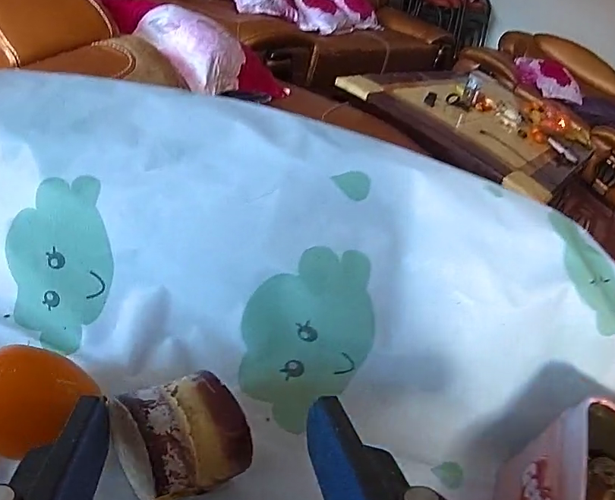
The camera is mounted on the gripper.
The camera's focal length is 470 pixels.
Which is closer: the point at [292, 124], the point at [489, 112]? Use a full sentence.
Between the point at [489, 112] and the point at [292, 124], the nearer to the camera turns out to be the point at [292, 124].
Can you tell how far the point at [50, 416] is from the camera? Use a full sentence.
The camera sees the point at [50, 416] at a depth of 105 mm.
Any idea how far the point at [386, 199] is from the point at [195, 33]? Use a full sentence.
The 3D distance between the point at [386, 199] and the point at [195, 33] comes to 1096 mm.
